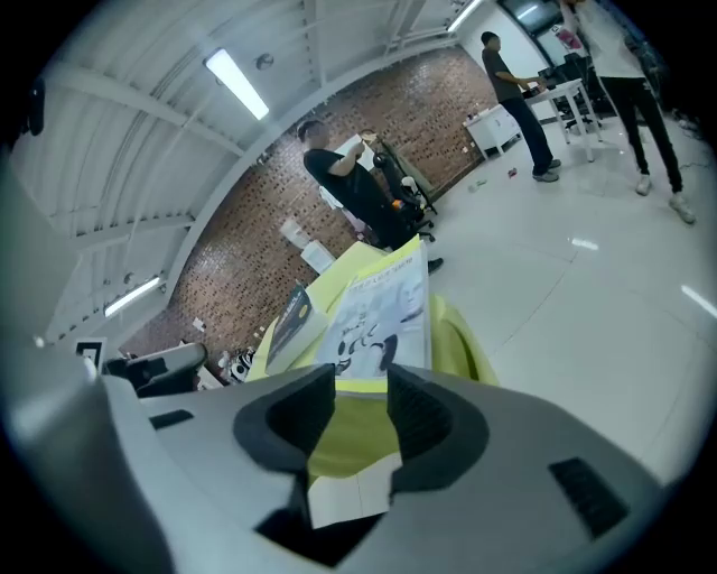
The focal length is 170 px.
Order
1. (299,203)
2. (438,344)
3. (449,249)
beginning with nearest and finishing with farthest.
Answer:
(438,344)
(449,249)
(299,203)

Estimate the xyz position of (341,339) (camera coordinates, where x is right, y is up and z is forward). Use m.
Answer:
(-0.024, -0.080, 0.243)

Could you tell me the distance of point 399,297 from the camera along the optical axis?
21.6 cm

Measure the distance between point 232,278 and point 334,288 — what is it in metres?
3.097

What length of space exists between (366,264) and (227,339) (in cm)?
411.4

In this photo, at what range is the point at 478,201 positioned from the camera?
160.5 cm

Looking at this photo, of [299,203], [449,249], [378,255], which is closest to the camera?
[378,255]

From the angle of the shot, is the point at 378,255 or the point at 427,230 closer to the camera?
the point at 378,255

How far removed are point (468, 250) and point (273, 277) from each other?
9.264ft

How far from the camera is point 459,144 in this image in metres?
2.181

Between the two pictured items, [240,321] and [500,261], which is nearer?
[500,261]

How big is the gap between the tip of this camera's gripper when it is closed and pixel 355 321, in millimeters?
145

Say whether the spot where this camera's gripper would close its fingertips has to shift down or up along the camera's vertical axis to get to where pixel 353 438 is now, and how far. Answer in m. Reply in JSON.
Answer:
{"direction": "down", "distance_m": 0.180}

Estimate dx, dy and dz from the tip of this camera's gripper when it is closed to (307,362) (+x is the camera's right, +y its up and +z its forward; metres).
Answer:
(-0.086, -0.092, 0.187)

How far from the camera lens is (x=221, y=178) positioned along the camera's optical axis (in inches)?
81.20

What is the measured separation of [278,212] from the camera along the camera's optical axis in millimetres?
2388

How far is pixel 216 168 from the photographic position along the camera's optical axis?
1.920 meters

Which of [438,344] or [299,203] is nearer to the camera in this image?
[438,344]

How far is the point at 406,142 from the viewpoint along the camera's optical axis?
2.162 m

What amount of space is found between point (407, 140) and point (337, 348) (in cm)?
316.9

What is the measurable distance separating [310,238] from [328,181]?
148.8 centimetres

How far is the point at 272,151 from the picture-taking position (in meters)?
2.032

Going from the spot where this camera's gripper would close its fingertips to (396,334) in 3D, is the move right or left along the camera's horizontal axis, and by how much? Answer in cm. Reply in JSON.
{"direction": "right", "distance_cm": 4.9}

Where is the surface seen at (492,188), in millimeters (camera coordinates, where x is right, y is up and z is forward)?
(1620, 1156, 1546)

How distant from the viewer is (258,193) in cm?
223.0

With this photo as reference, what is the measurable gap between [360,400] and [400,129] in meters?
3.290

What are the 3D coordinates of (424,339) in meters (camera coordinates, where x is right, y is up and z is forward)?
(0.061, -0.050, 0.145)
